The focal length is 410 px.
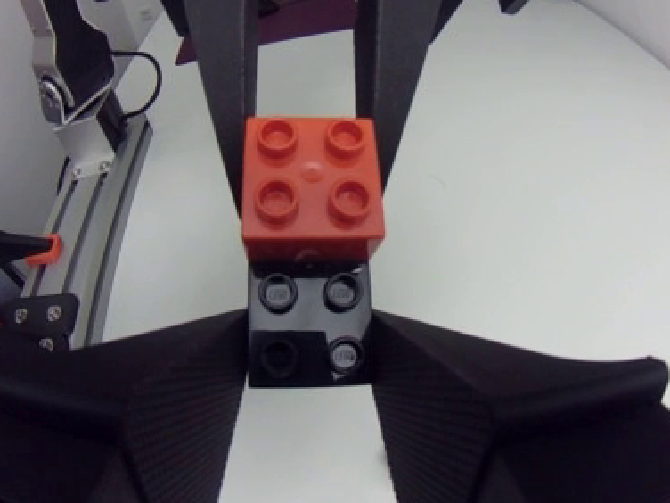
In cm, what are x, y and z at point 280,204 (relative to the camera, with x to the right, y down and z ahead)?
(-1.2, -1.0, 8.9)

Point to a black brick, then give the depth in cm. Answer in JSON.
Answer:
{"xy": [302, 313], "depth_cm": 10.3}

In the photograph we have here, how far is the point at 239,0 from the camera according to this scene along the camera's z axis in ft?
0.287

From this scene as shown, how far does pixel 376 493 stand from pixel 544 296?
19.0 centimetres

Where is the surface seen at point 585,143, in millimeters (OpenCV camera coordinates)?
(289, -115, 389)

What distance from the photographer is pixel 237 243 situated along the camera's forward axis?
0.350 meters

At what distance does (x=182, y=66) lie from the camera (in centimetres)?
59.2

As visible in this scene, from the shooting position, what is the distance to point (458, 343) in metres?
0.069

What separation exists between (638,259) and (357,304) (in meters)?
0.330

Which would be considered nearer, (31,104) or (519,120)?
(519,120)

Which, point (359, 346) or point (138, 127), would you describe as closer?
point (359, 346)

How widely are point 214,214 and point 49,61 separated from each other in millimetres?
220

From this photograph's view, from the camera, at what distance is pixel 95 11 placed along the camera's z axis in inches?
72.12

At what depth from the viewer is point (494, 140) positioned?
0.403 m

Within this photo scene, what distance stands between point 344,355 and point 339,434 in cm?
17.2

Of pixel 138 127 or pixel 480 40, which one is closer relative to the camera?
pixel 138 127

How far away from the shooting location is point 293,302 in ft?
0.334

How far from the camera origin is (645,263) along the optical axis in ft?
0.948
